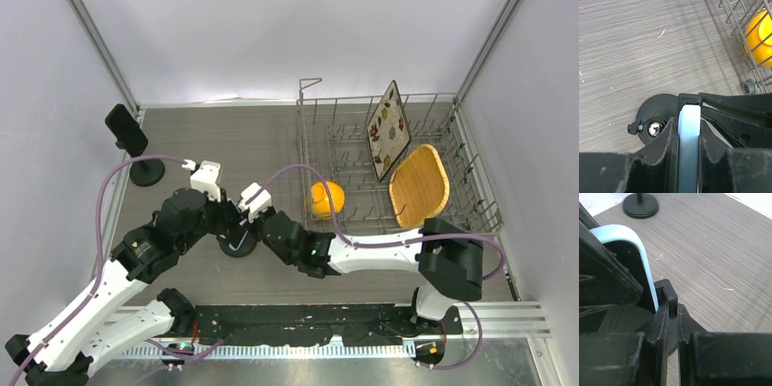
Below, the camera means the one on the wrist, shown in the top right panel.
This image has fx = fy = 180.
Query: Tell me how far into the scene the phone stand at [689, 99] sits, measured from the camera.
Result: about 0.173 m
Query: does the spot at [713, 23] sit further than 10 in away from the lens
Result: yes
